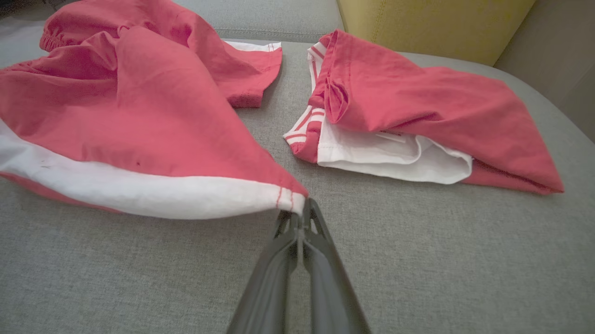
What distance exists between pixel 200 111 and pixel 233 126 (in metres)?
0.027

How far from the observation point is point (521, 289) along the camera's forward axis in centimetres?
13.7

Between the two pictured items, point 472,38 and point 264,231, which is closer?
point 264,231

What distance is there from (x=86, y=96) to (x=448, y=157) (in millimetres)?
302

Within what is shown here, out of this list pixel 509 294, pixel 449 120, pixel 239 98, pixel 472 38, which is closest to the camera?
pixel 509 294

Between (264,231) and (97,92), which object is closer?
(264,231)

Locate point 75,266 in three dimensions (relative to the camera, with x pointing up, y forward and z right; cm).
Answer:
(-4.9, 13.2, -13.3)

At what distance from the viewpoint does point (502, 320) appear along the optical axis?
0.128 meters

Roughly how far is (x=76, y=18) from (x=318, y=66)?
0.248 m

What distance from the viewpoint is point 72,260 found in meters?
0.134

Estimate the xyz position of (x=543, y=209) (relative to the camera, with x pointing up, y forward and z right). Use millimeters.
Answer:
(-19, 169, 190)

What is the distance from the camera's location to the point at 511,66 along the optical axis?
444 millimetres

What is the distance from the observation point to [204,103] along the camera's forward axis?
149 mm

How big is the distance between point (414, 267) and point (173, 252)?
0.148 meters

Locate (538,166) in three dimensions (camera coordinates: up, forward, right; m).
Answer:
(0.015, 0.173, 0.189)

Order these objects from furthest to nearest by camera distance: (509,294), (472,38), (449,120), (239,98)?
(472,38)
(239,98)
(449,120)
(509,294)

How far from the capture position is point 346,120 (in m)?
0.164

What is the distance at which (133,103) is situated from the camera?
17.0 centimetres

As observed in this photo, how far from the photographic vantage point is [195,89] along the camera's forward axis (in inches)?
5.98

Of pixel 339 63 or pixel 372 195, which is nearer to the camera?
pixel 372 195

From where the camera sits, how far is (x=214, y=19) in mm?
482

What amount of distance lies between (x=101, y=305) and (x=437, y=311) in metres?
0.190

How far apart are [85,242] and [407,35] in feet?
1.867
